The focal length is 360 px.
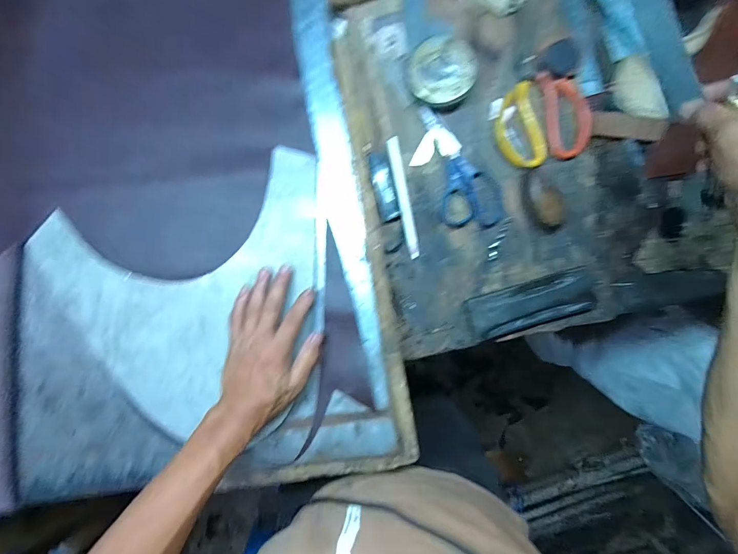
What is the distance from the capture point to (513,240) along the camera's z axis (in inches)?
17.07

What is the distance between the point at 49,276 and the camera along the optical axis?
418mm

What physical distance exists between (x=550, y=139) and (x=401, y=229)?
20.3cm

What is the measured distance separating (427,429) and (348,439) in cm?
110.0

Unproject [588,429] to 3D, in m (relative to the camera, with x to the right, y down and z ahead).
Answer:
(0.800, 0.557, 1.325)

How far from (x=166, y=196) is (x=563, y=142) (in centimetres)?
47.1

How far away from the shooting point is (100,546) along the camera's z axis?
288 mm

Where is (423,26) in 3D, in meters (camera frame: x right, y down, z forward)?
(0.063, -0.293, 0.425)

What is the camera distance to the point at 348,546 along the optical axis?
0.984ft

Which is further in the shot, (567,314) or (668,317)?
(668,317)

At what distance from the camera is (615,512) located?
123.2cm

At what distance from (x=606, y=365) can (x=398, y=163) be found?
82.1cm

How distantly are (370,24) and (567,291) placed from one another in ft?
1.29

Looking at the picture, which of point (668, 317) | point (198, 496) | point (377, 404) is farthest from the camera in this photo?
point (668, 317)

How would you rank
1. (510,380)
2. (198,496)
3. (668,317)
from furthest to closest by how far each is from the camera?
1. (510,380)
2. (668,317)
3. (198,496)

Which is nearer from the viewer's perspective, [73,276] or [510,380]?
[73,276]

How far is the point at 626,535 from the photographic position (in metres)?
1.19

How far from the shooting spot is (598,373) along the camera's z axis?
0.94 meters

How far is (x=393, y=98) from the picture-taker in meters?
0.43

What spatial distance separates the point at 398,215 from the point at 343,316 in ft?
0.45

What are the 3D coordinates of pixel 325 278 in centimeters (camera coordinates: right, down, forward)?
(-5.0, 0.2, 41.7)

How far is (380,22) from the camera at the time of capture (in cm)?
42.8

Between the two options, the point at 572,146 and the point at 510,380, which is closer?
the point at 572,146
